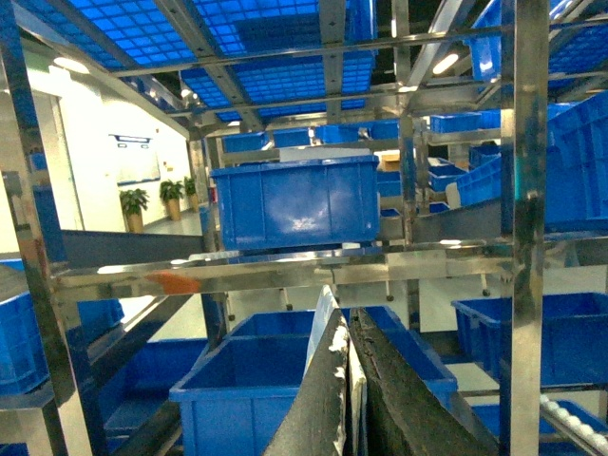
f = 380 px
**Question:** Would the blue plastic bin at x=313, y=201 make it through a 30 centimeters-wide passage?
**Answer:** Yes.

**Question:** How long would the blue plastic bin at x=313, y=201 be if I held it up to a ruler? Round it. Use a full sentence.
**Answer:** Along its longest axis, the blue plastic bin at x=313, y=201 measures 33 centimeters.

